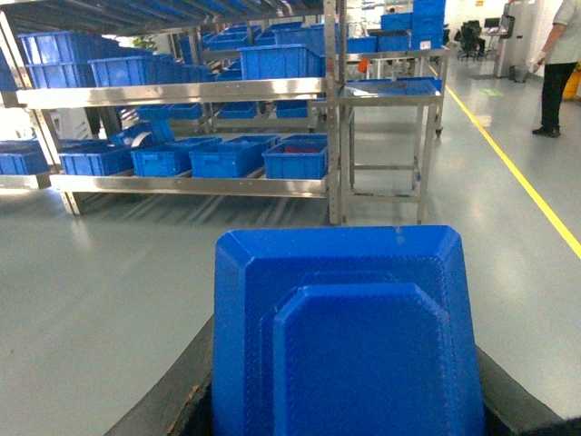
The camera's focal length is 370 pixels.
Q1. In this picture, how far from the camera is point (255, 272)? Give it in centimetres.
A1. 6.1

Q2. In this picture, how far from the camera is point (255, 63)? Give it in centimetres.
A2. 185.0

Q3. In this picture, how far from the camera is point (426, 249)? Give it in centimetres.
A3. 6.6

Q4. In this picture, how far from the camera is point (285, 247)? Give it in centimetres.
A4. 6.4

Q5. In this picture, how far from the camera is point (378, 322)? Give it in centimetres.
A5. 6.1

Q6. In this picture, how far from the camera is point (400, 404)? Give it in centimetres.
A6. 6.4

